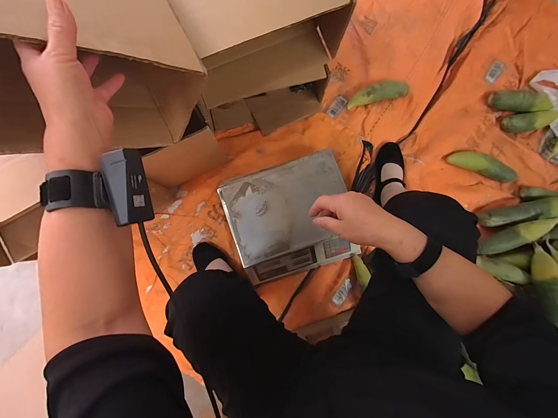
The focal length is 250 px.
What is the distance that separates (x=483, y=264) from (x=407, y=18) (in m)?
0.830

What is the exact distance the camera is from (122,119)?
49.8cm

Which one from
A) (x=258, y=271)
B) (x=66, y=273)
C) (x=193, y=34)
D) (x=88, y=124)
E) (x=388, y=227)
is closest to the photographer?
(x=66, y=273)

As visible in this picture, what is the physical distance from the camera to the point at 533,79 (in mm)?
829

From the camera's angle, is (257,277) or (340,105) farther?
(340,105)

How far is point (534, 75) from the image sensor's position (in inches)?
32.57

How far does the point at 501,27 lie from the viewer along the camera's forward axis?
0.860 m

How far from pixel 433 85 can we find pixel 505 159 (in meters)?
0.331

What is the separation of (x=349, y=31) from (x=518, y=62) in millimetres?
570

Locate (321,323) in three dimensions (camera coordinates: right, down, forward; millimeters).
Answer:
(135, 360, 801)

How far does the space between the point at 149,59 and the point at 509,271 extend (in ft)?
3.226

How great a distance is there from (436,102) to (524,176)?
35.6 cm

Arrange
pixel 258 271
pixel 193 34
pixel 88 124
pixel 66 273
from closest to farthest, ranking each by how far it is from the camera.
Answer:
pixel 66 273, pixel 88 124, pixel 193 34, pixel 258 271

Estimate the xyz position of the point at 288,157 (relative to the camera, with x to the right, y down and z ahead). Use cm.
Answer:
(3.2, -16.7, 82.0)

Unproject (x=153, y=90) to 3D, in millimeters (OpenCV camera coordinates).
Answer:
(-270, -255, 548)

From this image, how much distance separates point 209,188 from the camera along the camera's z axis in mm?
805

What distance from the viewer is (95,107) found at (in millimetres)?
263

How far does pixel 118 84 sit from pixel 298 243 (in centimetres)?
51.1

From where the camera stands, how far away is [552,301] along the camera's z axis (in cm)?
66.0

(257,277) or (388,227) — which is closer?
(388,227)

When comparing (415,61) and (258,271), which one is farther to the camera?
(415,61)

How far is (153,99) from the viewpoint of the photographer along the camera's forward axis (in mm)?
539

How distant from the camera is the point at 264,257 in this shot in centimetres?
67.9
